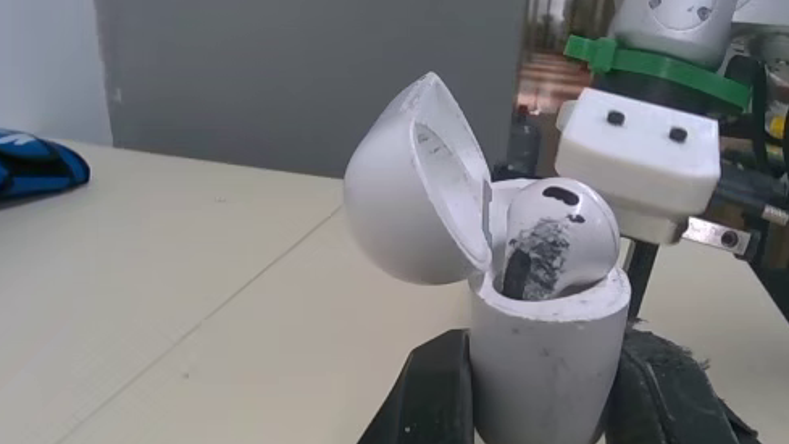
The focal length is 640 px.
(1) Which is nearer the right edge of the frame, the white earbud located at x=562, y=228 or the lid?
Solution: the white earbud
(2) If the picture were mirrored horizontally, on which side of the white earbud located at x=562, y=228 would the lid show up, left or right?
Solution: right
